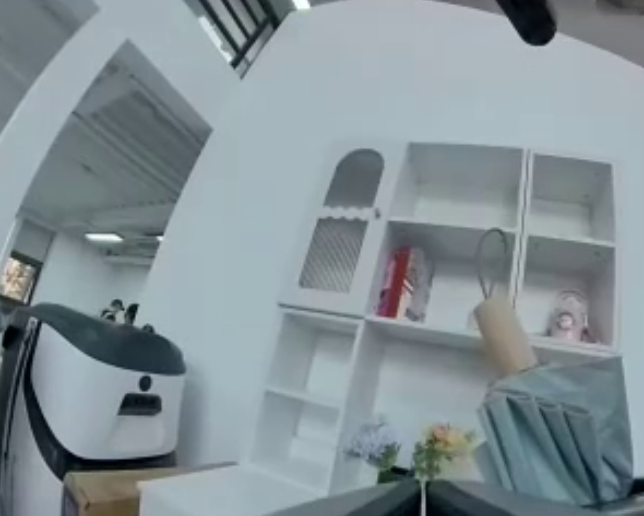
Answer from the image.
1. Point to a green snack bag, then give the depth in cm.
This photo doesn't show any green snack bag.
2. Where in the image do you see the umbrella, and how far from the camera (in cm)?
(566, 431), 12.3 cm
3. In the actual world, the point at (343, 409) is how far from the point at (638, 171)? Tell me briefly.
About 139.3 cm.
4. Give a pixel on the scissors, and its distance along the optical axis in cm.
I'd need a view that shows the scissors, and this one doesn't.
